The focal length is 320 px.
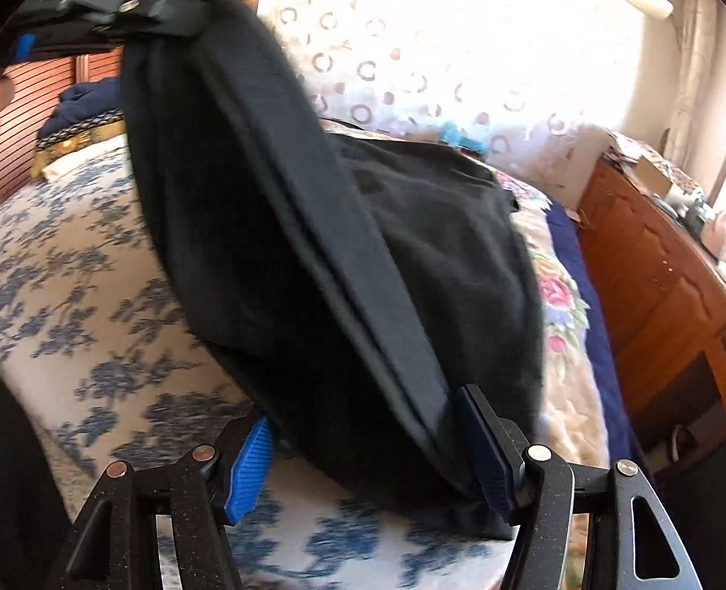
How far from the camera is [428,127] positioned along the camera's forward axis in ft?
5.932

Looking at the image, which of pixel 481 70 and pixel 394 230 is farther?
pixel 481 70

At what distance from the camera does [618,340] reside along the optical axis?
1.038m

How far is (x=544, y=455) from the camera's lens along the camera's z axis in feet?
0.216

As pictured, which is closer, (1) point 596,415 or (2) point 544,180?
(1) point 596,415

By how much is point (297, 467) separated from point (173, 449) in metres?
0.053

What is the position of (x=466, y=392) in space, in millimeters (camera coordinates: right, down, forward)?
(32, 30, 96)

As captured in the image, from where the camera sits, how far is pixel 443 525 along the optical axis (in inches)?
3.88

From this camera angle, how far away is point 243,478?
0.066 metres

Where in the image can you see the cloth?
[280, 244]

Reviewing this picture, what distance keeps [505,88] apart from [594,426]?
184.9cm

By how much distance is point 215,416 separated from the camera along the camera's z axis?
12.1 cm

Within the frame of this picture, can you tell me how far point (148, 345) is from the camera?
0.140m

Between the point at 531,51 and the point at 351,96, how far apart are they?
1163mm

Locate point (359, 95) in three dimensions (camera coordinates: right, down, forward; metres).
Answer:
(-0.032, -1.273, 1.804)

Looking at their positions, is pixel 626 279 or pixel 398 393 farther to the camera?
pixel 626 279

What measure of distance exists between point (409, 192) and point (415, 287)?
0.084m

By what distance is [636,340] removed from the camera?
3.018 feet
